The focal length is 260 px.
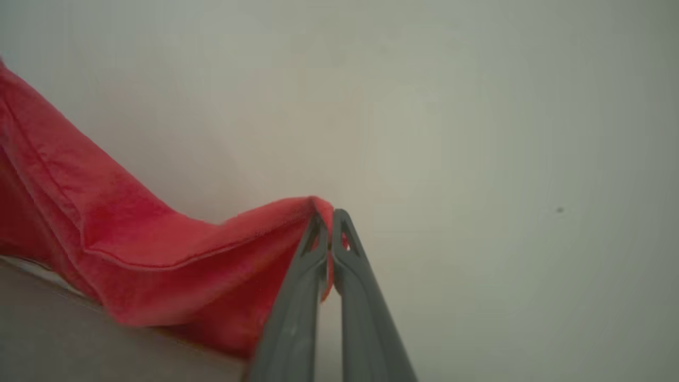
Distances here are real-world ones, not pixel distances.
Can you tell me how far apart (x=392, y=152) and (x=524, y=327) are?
27.3cm

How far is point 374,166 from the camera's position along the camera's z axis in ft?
0.83

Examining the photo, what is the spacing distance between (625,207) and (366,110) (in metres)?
0.27

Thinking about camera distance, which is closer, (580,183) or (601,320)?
(580,183)

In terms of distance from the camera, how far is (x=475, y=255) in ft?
0.90

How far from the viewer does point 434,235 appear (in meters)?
0.27

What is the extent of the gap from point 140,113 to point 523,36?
35.7 centimetres

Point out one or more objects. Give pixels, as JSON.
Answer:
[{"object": "red hem", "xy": [275, 212]}]

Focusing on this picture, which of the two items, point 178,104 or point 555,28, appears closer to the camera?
point 555,28

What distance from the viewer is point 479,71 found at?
8.52 inches

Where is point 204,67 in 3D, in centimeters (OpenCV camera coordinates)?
(-12.4, -13.2, 24.0)

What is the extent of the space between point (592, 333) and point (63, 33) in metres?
0.67

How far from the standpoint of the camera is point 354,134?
0.25 m

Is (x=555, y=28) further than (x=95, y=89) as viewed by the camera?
No

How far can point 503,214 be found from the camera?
0.26 metres

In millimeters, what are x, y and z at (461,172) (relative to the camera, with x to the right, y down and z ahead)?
(115, -36, 247)

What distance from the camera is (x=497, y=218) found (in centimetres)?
25.8

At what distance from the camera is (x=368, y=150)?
24.9 centimetres
